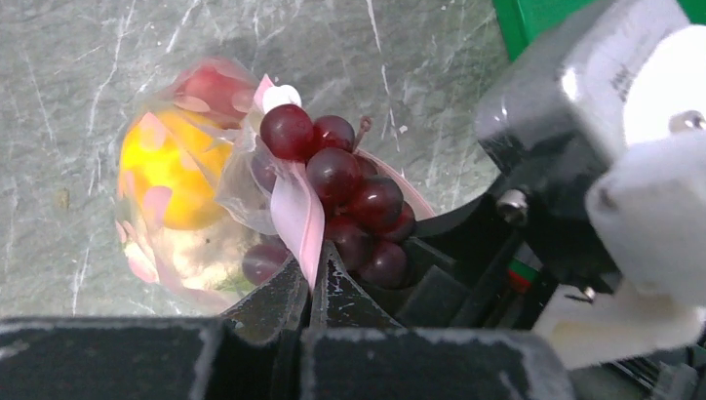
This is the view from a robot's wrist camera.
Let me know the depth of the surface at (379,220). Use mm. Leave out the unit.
164
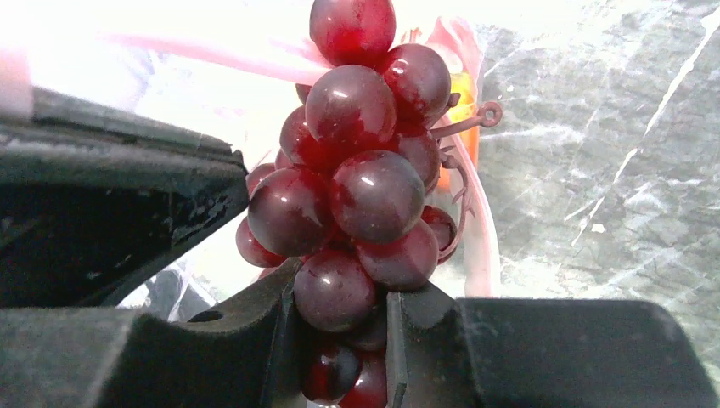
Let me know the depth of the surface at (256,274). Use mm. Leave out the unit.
383
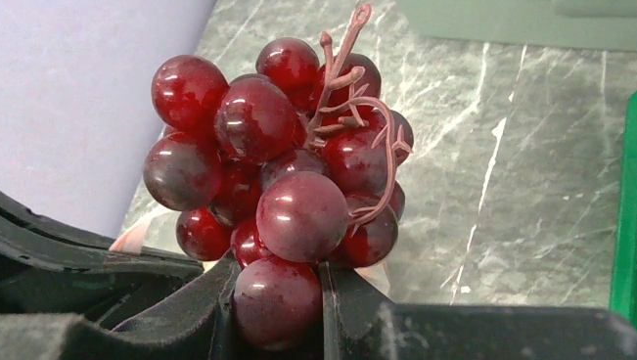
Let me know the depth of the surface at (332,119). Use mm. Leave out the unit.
131
